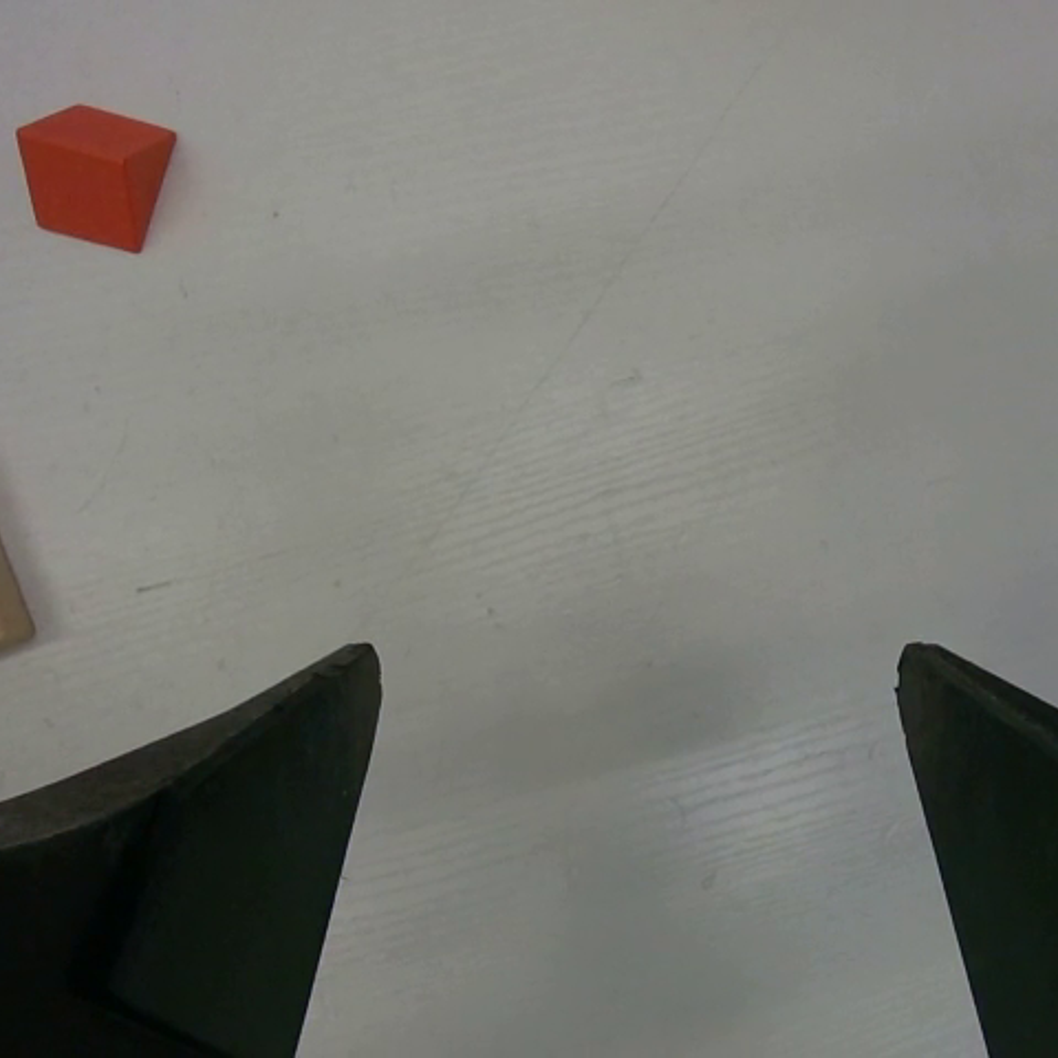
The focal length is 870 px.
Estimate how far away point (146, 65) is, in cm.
25.0
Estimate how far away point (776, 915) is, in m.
0.245
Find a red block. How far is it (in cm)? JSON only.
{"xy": [93, 164], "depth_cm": 23.0}
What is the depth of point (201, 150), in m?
0.249
